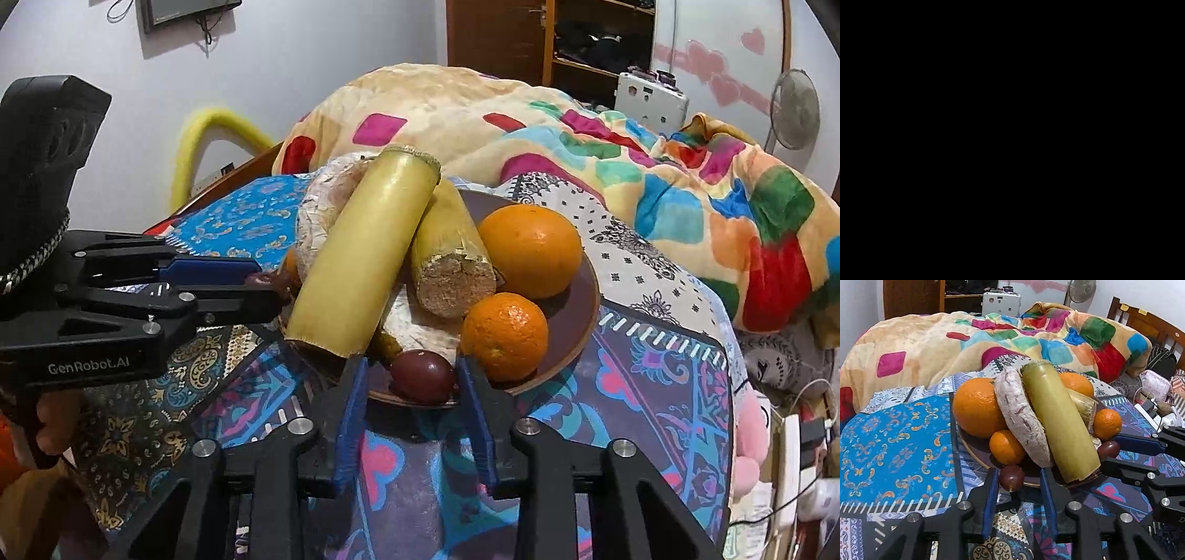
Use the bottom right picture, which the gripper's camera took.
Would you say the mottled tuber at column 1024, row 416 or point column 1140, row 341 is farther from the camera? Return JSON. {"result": "point column 1140, row 341"}
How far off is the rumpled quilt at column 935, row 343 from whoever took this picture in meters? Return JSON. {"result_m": 0.426}
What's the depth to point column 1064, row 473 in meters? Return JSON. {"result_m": 0.126}
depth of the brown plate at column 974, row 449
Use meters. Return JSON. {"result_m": 0.157}
